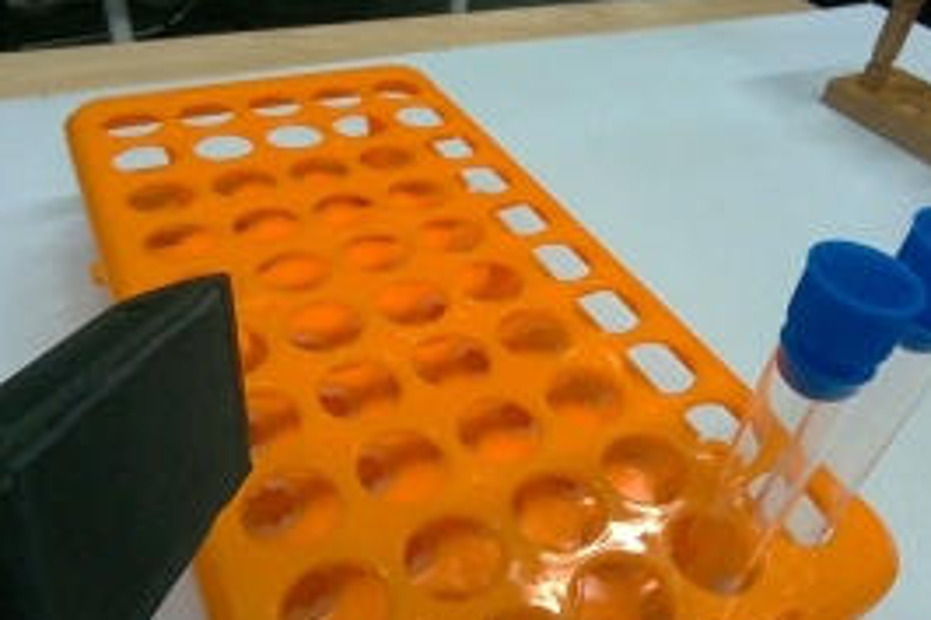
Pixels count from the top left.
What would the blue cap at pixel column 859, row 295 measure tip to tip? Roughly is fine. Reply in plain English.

Estimated 2 cm.

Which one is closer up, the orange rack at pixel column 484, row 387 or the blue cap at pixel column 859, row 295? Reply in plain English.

The blue cap is closest.

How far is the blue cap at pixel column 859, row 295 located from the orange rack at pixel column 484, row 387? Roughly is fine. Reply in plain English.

Best guess: 9 cm.

